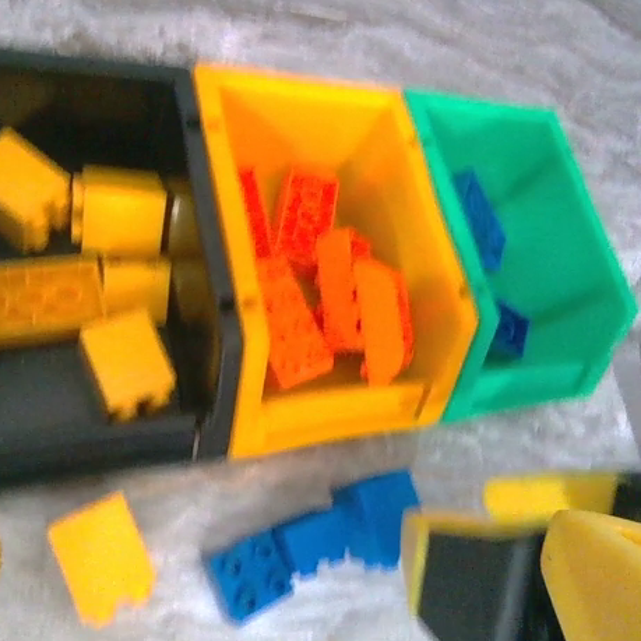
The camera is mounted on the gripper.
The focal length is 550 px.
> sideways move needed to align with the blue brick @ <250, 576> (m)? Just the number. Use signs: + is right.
-0.008
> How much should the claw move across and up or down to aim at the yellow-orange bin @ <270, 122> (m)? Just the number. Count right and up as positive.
+0.000, +0.049
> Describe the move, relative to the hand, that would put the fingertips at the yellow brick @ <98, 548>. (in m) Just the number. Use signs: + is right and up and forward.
-0.068, -0.099, +0.091
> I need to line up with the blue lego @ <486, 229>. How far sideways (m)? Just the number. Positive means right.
+0.143
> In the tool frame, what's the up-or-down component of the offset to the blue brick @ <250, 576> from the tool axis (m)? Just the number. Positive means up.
-0.133
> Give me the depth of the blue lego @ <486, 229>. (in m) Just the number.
0.360
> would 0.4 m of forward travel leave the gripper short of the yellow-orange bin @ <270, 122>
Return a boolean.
false
